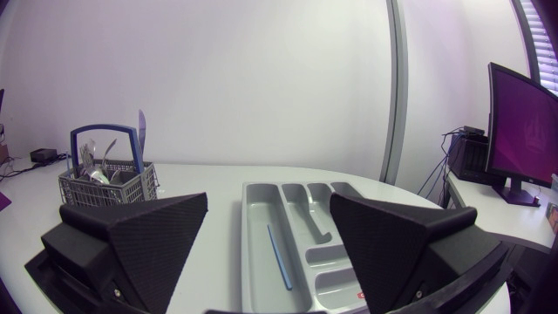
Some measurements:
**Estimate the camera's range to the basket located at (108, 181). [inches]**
10.8 in

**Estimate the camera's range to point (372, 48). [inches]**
30.7 in

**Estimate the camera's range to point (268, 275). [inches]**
10.2 in

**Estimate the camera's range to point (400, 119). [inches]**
23.4 in

